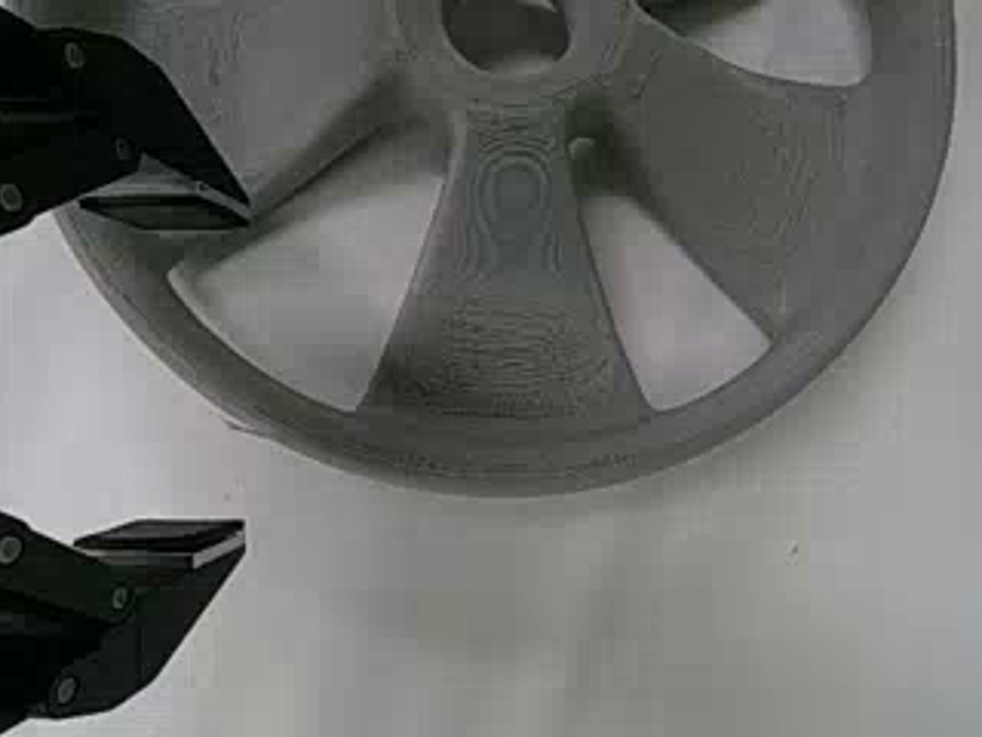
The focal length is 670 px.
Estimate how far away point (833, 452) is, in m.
0.24
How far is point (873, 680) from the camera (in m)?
0.23
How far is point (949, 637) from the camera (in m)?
0.23
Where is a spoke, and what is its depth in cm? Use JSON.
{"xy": [501, 348], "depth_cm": 21.6}
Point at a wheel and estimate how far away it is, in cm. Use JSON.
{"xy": [784, 170], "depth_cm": 22.6}
